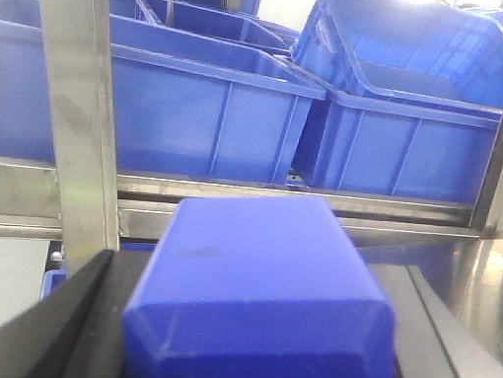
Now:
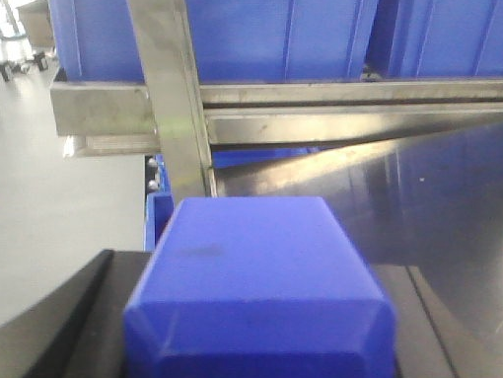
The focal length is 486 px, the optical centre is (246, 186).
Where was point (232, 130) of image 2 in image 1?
[147, 224]
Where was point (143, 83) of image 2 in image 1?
[53, 165]
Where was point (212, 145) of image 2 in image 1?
[122, 237]
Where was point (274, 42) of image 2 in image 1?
[203, 139]
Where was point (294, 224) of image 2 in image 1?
moved
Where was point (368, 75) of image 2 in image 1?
[293, 177]
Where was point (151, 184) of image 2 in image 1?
[54, 255]
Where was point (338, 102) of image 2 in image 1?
hidden
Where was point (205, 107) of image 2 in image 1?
[120, 194]
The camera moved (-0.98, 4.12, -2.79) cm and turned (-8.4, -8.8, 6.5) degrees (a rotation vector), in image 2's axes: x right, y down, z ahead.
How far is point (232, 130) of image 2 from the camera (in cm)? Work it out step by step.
Match in image 1: (147, 224)
Lens distortion: small
Corrected for the turn = (147, 224) rotated by (8.4, 8.8, -6.5) degrees = (224, 159)
Shift in y = 159 - 130 = 29 px
Pixels from centre = 159 - 186 = -27 px
Depth = (focal length * move down - pixels from centre * move ahead) / shift = (486 * 4.12 - (-27) * (-2.79)) / 29 = (2002.32 - 75.33) / 29 = 1926.99 / 29 = 66.4 cm
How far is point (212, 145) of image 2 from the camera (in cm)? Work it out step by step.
Match in image 1: (122, 237)
Lens distortion: small
Corrected for the turn = (122, 237) rotated by (8.4, 8.8, -6.5) degrees = (202, 174)
Shift in y = 174 - 145 = 29 px
Pixels from centre = 174 - 186 = -12 px
Depth = (focal length * move down - pixels from centre * move ahead) / shift = (486 * 4.12 - (-12) * (-2.79)) / 29 = (2002.32 - 33.48) / 29 = 1968.84 / 29 = 67.9 cm
